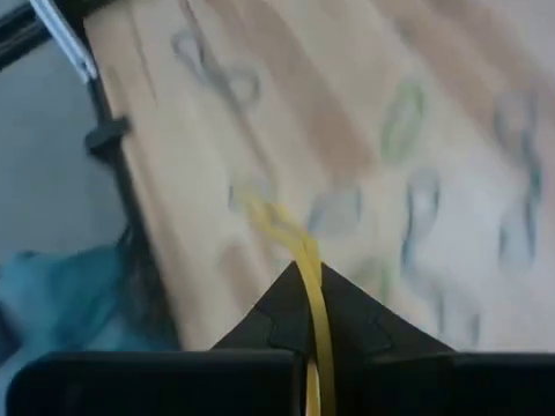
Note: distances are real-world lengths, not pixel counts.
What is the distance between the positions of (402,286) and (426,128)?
0.15 meters

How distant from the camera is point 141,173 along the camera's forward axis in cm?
40.5

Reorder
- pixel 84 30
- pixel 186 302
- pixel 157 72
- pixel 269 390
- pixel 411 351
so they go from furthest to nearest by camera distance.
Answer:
pixel 84 30, pixel 157 72, pixel 186 302, pixel 411 351, pixel 269 390

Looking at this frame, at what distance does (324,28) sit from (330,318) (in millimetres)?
402

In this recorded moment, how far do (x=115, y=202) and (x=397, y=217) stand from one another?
0.29 meters

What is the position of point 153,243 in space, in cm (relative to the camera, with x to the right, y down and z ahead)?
(-12.4, 3.5, 37.4)

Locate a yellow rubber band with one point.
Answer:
(282, 236)

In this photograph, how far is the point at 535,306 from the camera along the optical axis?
0.920 feet

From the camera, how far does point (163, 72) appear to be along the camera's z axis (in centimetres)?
44.7

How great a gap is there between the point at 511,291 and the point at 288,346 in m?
0.29

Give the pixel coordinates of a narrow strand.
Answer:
[260,214]

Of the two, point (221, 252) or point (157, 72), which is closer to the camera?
point (221, 252)

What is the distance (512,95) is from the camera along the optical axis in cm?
33.8

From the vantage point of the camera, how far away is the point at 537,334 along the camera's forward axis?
0.28 meters

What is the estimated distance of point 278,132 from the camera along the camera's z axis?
1.256ft

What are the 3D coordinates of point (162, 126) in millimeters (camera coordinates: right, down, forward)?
(-129, -91, 421)

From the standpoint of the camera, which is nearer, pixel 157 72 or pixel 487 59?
pixel 487 59

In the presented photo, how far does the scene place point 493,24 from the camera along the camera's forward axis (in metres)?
0.36

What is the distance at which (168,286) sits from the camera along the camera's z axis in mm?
355
